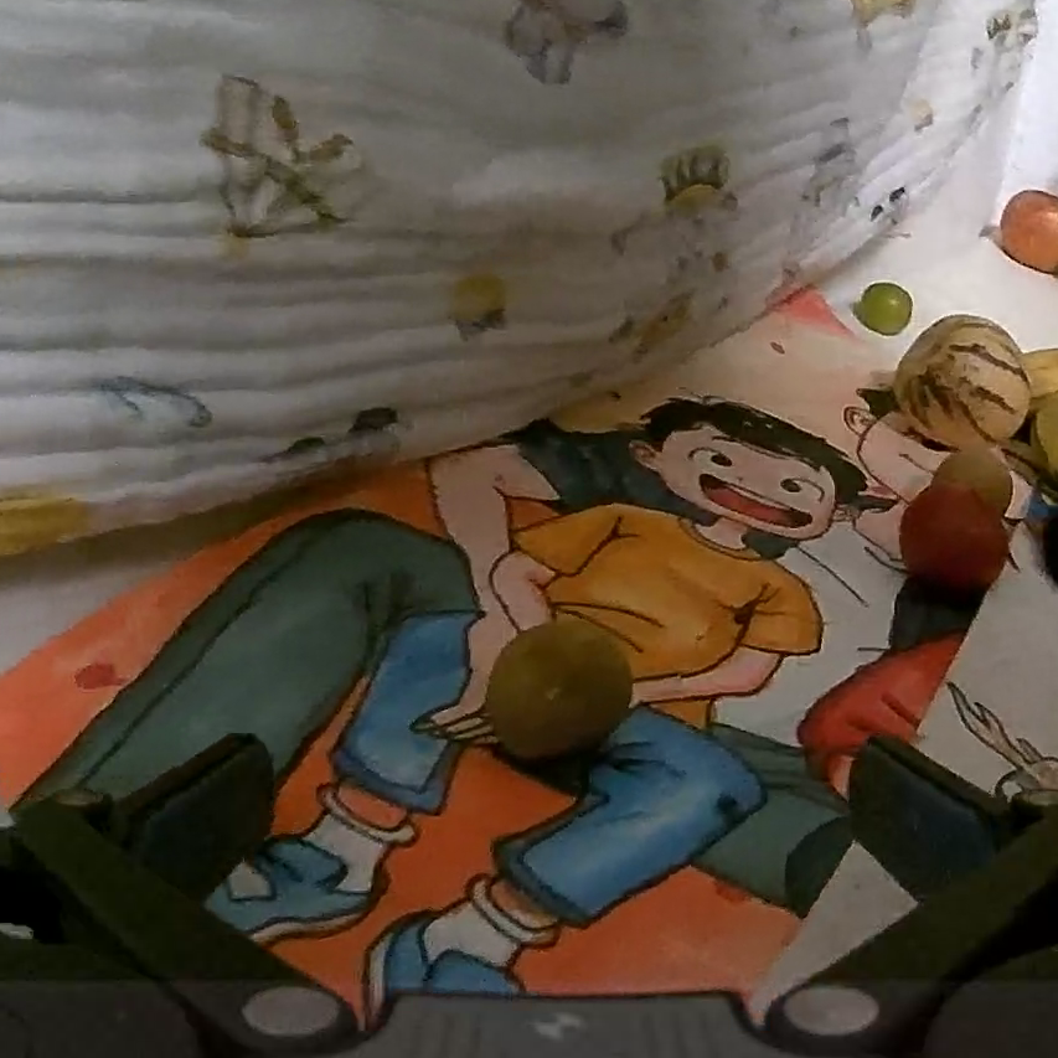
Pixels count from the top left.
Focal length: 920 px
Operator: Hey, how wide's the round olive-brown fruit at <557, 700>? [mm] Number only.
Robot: 31
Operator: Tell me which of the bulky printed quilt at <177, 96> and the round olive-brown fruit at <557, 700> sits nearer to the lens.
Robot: bulky printed quilt
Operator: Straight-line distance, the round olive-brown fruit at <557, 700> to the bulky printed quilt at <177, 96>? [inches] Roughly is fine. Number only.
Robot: 5
